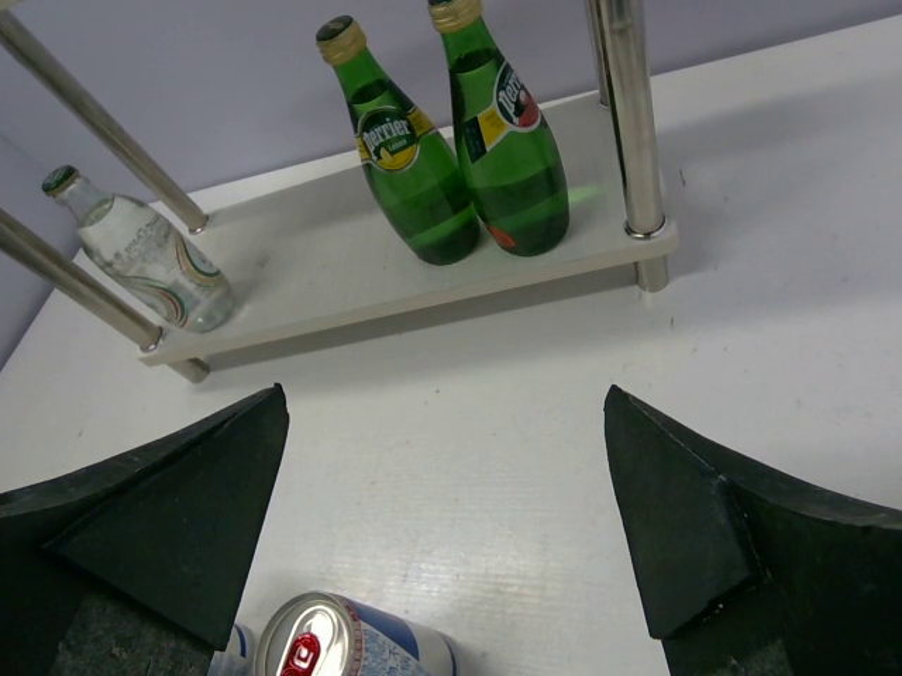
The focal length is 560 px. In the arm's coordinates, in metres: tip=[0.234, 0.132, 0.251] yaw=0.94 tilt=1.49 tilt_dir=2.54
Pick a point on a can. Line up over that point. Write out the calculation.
Can: pixel (320, 634)
Going straight down, the gripper lands at: (601, 584)
Error right in the picture: about -0.108 m
Error up in the picture: about -0.038 m
Picture right, in the arm's axes = (cos(yaw), sin(yaw)) = (cos(0.94), sin(0.94)) = (0.590, 0.808)
Picture up, in the arm's axes = (-sin(yaw), cos(yaw)) = (-0.808, 0.590)
Move = error right * picture right + error up * picture up = -0.108 * (0.590, 0.808) + (-0.038) * (-0.808, 0.590) = (-0.033, -0.110) m
Goal = tip + move = (0.234, 0.132) + (-0.033, -0.110) = (0.201, 0.022) m
Length of the move = sqrt((-0.033)^2 + (-0.110)^2) = 0.115 m
Lined up before the move (within 0.02 m)? 0.115 >= 0.02, so no
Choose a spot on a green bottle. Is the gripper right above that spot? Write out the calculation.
Green bottle: pixel (412, 169)
Going straight down, the gripper lands at: (601, 584)
Error right in the picture: about -0.068 m
Error up in the picture: about 0.236 m
Picture right, in the arm's axes = (cos(yaw), sin(yaw)) = (cos(0.94), sin(0.94)) = (0.590, 0.808)
Picture up, in the arm's axes = (-sin(yaw), cos(yaw)) = (-0.808, 0.590)
Move = error right * picture right + error up * picture up = -0.068 * (0.590, 0.808) + 0.236 * (-0.808, 0.590) = (-0.231, 0.084) m
Goal = tip + move = (0.234, 0.132) + (-0.231, 0.084) = (0.003, 0.216) m
Length of the move = sqrt((-0.231)^2 + 0.084^2) = 0.246 m
Lined up (within 0.02 m)? 0.246 >= 0.02, so no
